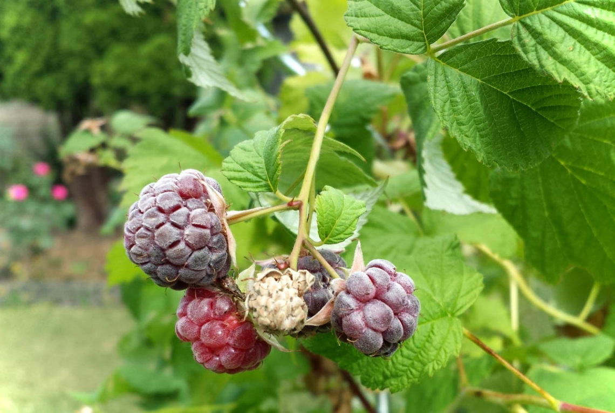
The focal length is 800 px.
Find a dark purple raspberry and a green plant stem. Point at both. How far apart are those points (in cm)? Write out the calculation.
Dark purple raspberry: at (178, 232), depth ≈ 14.5 cm
Green plant stem: at (316, 153), depth ≈ 14.7 cm
Gap across the image ≈ 2.9 cm
Depth gap = 14.7 - 14.5 = 0.2 cm
Total distance = sqrt(gap across the image^2 + depth gap^2) = sqrt(2.9^2 + 0.2^2) = 2.9 cm
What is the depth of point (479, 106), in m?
0.164
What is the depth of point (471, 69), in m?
0.162
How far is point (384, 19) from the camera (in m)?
0.160
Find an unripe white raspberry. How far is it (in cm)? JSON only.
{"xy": [279, 299], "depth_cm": 13.3}
